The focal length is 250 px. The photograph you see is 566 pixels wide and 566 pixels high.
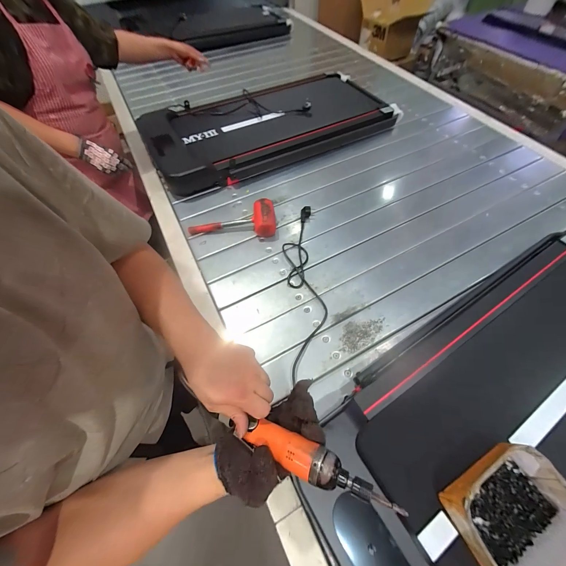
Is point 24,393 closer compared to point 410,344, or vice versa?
point 24,393

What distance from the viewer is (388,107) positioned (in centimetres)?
130.0

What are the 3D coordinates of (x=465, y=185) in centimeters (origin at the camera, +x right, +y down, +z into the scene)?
(78.0, -41.8, 106.1)

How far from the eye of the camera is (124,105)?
1.359m

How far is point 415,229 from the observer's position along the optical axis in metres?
0.917

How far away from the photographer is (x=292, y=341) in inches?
27.07

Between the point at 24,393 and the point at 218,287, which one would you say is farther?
the point at 218,287

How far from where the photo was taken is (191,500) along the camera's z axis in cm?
31.8

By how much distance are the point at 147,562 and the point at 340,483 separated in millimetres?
2188

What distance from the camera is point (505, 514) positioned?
0.442 metres

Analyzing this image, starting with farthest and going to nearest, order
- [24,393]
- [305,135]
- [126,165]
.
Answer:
[305,135]
[126,165]
[24,393]

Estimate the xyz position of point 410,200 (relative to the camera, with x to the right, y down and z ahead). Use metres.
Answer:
(0.515, -0.333, 1.003)

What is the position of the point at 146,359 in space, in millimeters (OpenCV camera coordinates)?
(-196, 109, 356)

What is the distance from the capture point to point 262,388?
1.108ft

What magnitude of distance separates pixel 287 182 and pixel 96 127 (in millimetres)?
720

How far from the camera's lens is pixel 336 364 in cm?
66.1

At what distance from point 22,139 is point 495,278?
1.039m

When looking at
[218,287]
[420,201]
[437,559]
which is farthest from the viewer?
[420,201]

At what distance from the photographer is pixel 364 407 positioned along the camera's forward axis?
52.7cm

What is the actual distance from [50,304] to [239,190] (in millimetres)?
887

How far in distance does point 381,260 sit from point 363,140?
73.9 centimetres

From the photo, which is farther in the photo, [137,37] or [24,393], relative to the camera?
[137,37]

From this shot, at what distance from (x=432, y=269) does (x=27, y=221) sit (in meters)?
0.937
